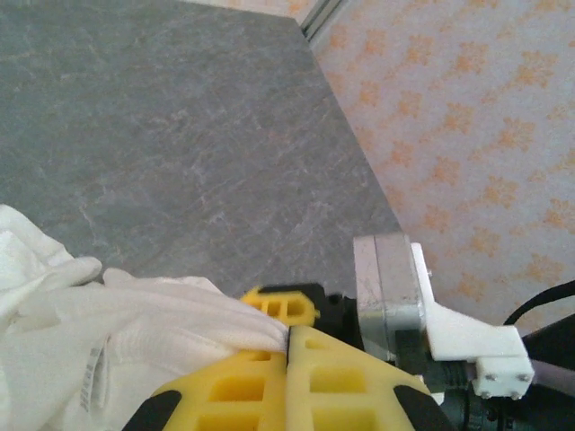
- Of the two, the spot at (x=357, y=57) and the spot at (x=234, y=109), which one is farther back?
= spot at (x=357, y=57)
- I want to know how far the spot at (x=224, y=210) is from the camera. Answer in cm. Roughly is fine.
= 47
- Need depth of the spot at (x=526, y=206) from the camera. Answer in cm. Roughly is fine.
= 55
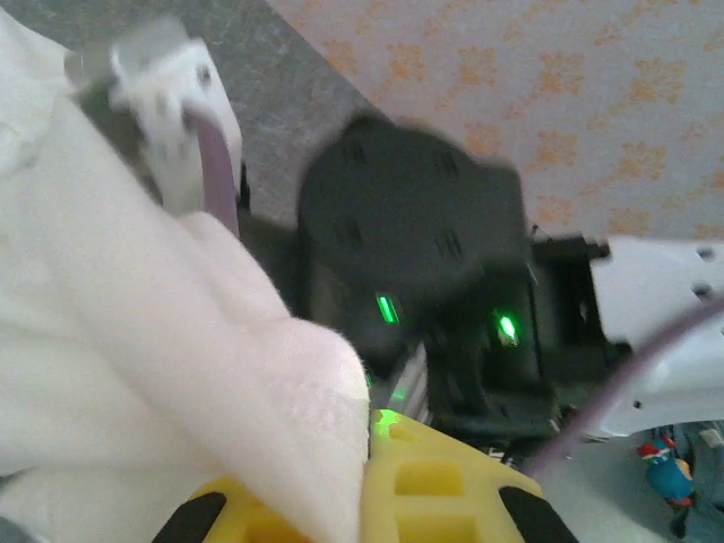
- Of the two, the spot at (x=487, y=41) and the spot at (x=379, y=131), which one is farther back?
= spot at (x=487, y=41)
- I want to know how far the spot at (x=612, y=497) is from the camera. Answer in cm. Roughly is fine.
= 52
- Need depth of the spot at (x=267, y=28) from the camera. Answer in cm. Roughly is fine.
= 51
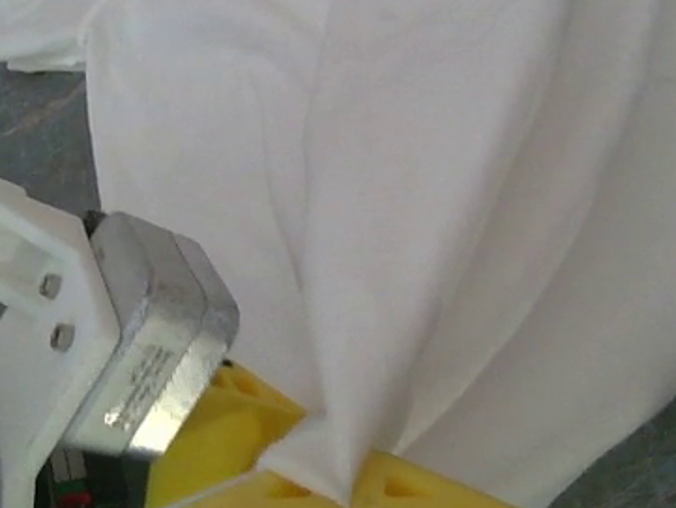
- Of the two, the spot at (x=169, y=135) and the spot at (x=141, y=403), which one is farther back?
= spot at (x=169, y=135)
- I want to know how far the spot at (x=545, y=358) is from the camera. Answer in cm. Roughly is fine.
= 25
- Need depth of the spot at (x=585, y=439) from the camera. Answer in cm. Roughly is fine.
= 24
